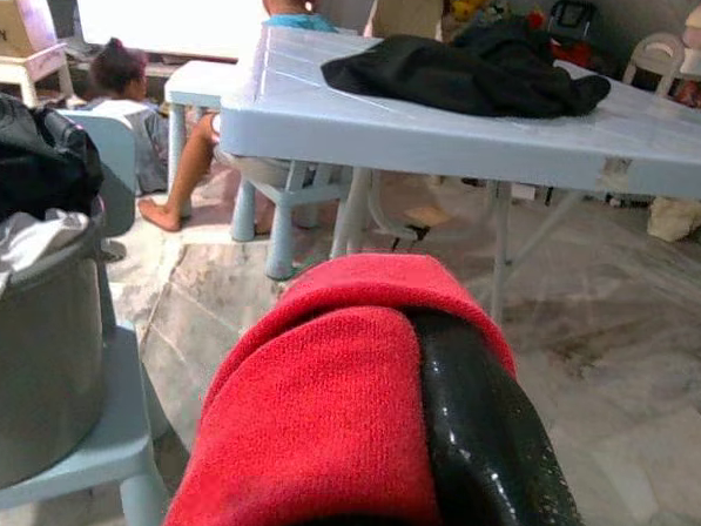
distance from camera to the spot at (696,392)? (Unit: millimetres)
1255 mm
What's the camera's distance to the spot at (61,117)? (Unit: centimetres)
48.0 cm
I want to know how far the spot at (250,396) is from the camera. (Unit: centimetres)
6.3 cm
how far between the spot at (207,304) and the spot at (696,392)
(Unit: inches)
52.2 in
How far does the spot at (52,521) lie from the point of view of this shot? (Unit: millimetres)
798 mm
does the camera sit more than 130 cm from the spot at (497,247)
no
